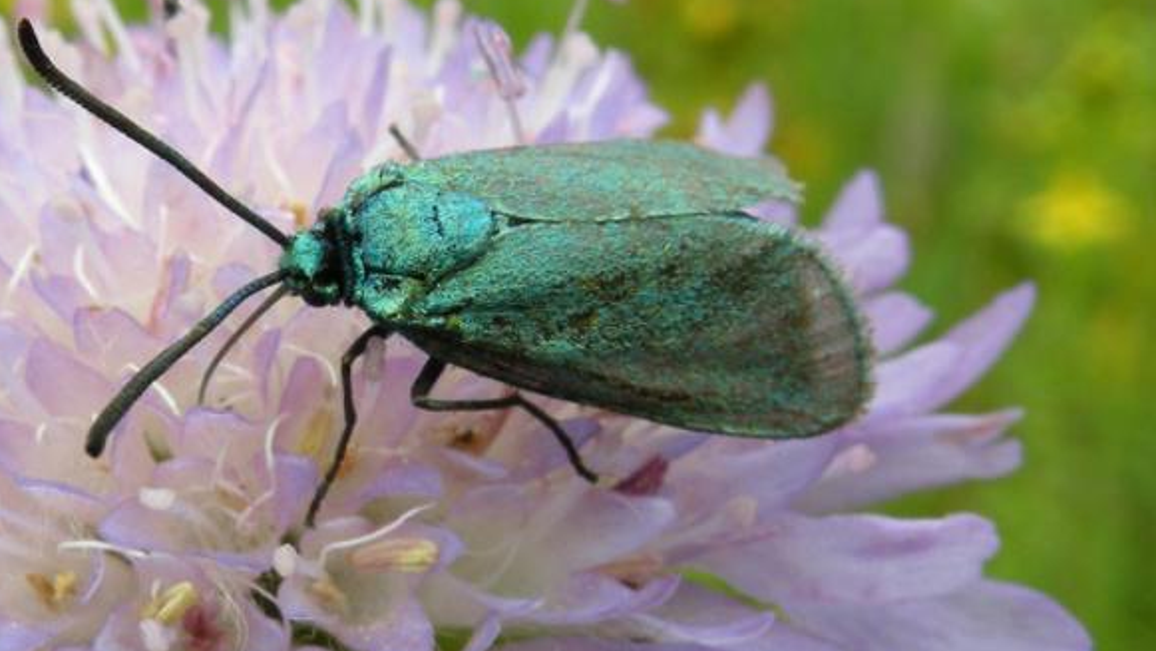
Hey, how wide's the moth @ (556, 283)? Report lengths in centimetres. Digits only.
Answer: 0.9
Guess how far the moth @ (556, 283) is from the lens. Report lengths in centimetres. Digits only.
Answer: 7.5
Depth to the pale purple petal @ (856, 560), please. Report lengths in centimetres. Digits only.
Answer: 7.9
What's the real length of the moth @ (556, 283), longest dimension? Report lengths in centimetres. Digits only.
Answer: 2.4
